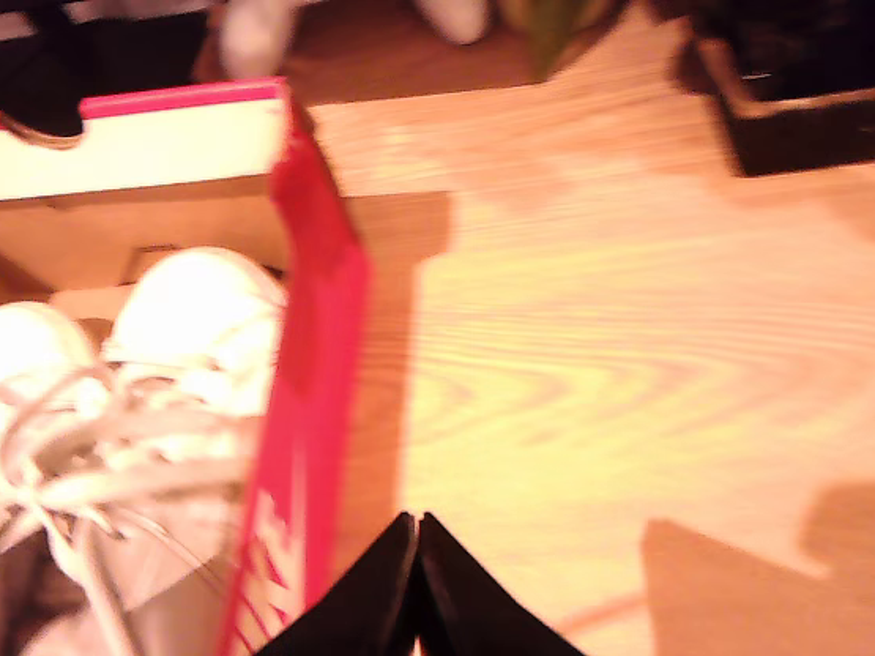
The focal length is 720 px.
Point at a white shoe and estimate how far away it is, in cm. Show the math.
Location: (257, 27)
Edge pixels: (219, 39), (290, 39)
Size in the image = 290 - 219 = 71 px
Physical size ≈ 4.2 cm
Distance from the camera = focal length * physical size / size in the image = 720 * 4.2 / 71 = 42.6 cm
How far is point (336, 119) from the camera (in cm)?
41.4
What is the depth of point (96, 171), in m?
0.302
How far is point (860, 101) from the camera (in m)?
0.281
